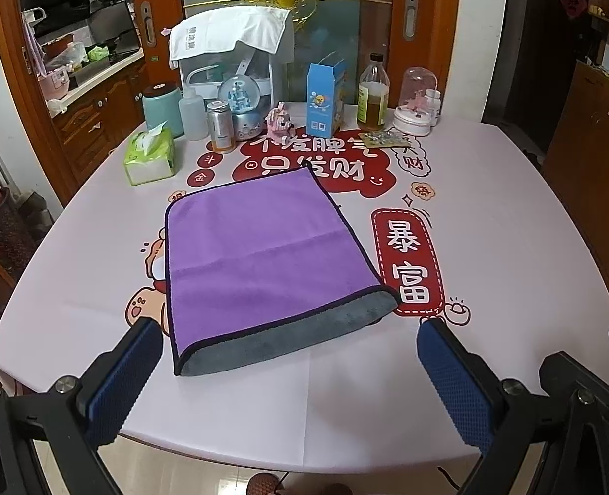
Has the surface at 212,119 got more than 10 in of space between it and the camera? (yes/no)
Yes
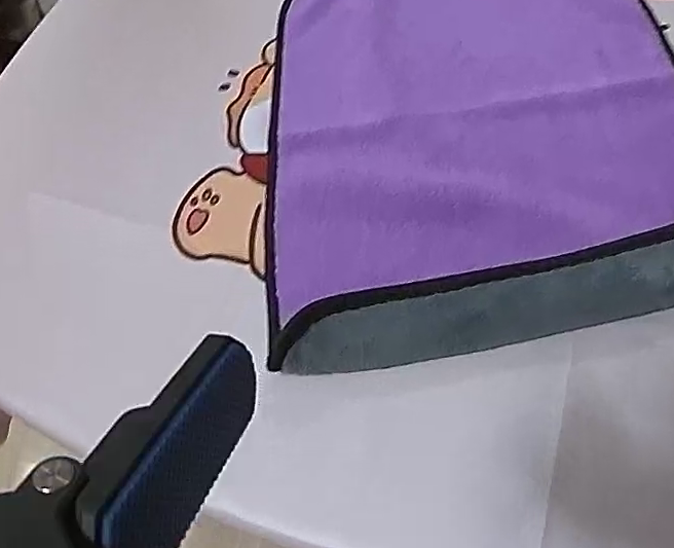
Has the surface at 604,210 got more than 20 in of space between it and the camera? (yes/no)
No
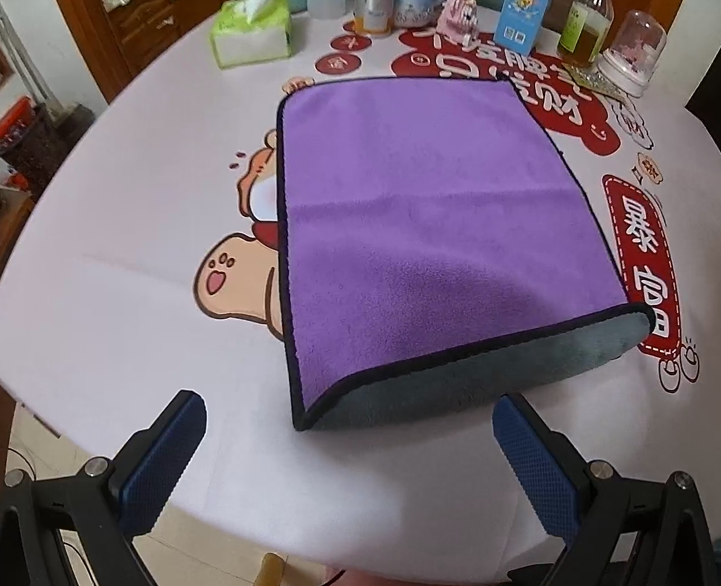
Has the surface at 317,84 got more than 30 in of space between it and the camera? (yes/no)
No
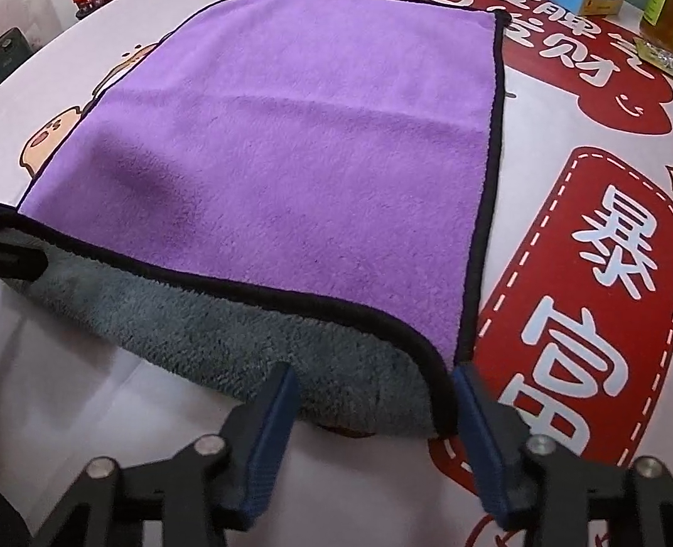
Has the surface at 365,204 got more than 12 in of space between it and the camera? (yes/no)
No
